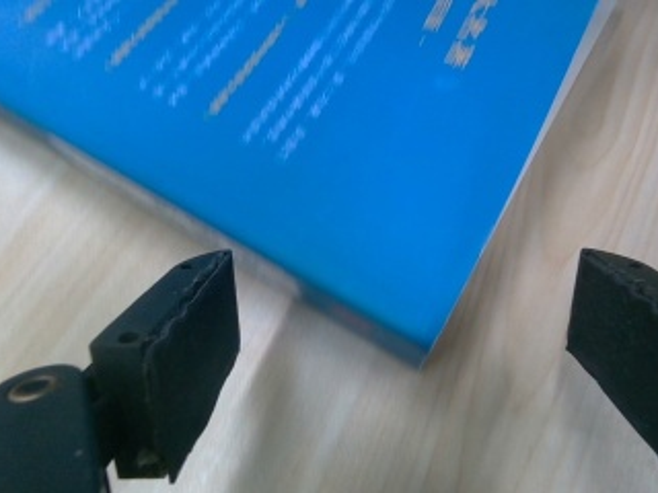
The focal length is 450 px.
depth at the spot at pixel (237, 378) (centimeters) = 12.1
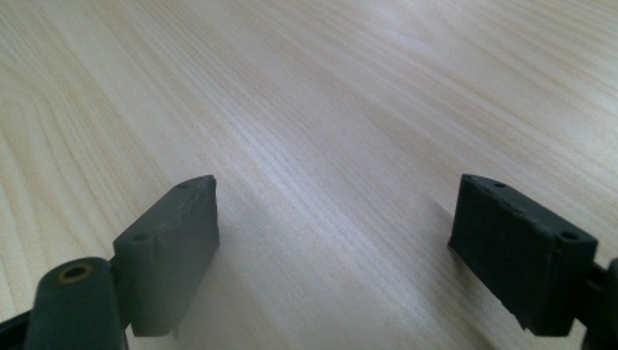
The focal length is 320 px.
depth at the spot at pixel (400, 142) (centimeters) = 12.4
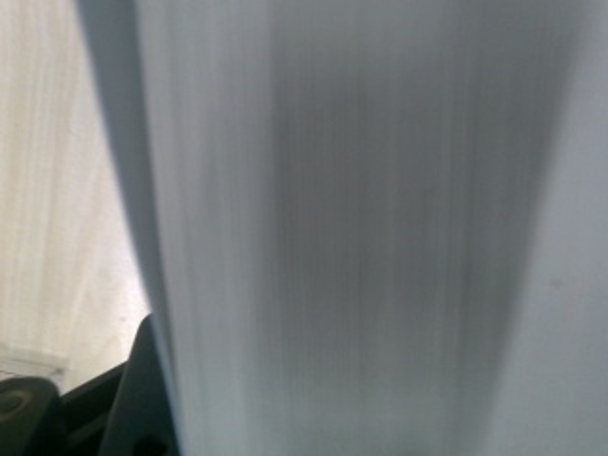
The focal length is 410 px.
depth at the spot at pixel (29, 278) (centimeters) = 27.0
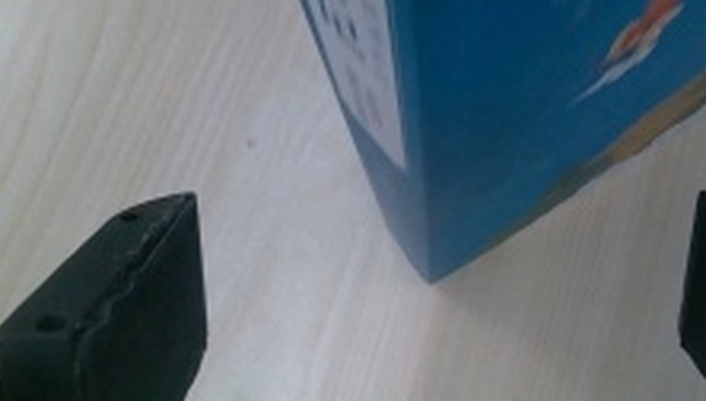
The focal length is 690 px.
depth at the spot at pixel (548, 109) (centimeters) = 13.7
